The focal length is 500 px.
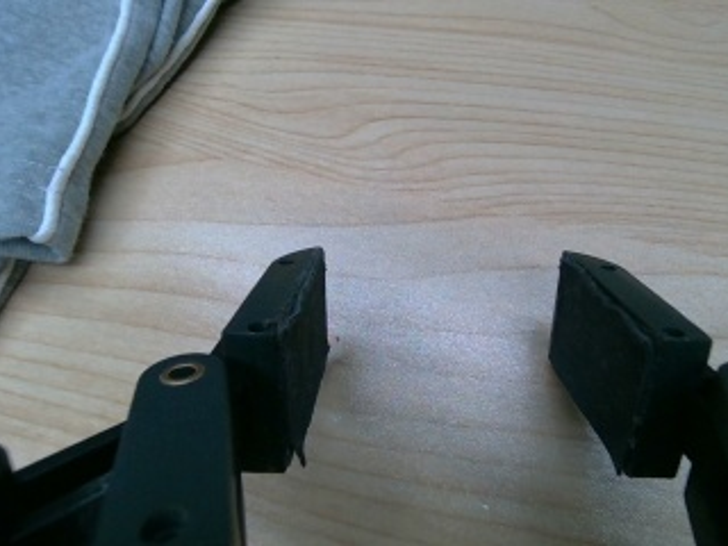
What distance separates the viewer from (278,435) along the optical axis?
7.3cm

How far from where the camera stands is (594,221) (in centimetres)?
12.1

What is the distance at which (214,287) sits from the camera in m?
0.125

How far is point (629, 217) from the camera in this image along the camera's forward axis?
12.1 cm

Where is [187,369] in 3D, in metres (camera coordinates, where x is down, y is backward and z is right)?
(0.013, -0.071, -0.024)

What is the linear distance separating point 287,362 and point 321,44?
134mm

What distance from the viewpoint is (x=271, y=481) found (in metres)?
0.100

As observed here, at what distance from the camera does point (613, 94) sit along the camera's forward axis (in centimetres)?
14.3

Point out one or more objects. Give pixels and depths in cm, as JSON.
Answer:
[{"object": "cloth", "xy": [10, 112], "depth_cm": 14.2}]

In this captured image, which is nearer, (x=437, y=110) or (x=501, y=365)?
(x=501, y=365)

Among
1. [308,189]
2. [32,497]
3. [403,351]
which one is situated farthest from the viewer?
[308,189]

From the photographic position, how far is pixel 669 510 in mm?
88

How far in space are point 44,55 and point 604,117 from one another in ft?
0.540

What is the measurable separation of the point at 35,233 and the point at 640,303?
128 millimetres

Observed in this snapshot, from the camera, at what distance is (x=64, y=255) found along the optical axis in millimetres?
129

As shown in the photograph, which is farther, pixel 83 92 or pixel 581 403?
pixel 83 92

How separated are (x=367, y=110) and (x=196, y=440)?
0.117 meters

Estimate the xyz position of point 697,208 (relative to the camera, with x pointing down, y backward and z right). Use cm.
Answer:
(-1.7, -12.0, 8.5)
